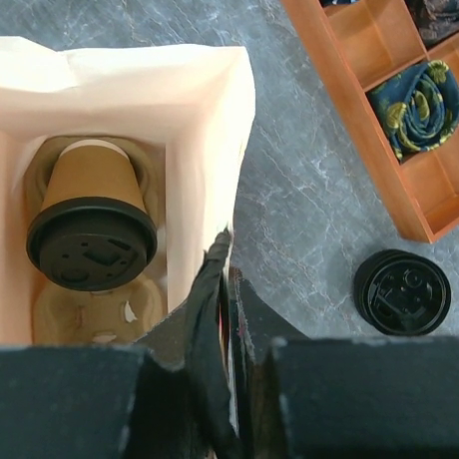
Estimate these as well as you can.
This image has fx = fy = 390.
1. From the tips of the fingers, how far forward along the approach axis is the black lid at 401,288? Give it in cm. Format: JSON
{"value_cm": 13.0}
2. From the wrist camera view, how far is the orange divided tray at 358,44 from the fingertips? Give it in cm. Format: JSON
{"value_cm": 37.2}
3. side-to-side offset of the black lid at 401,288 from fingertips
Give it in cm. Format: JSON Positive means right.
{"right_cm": 18.6}
